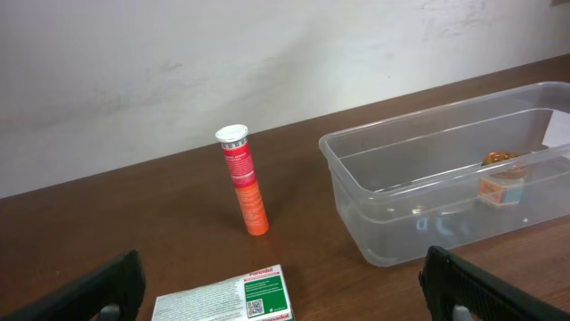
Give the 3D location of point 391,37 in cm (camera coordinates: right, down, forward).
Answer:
(22.8, -26.6, 62.2)

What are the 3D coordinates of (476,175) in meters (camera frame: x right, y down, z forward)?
(0.161, 0.012, 0.242)

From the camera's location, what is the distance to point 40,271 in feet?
1.22

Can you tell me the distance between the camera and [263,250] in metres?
0.34

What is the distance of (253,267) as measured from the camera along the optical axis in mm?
317

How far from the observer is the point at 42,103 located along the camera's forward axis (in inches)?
20.78

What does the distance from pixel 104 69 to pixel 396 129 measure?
517 mm

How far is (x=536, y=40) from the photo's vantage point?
708 millimetres

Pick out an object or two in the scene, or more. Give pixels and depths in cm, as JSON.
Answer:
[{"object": "box", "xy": [223, 299], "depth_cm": 25.2}, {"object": "container", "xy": [374, 209], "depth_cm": 24.4}]

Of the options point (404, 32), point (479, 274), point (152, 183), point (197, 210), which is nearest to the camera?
point (479, 274)

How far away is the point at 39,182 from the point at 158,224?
0.37 metres

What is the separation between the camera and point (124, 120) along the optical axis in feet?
1.88

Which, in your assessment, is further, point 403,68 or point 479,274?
point 403,68

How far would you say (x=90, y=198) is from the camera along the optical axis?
51.6cm

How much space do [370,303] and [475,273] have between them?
213 millimetres

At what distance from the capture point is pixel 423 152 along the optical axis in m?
0.38

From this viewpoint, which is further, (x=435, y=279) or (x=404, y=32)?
(x=404, y=32)

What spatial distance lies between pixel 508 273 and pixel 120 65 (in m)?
0.64
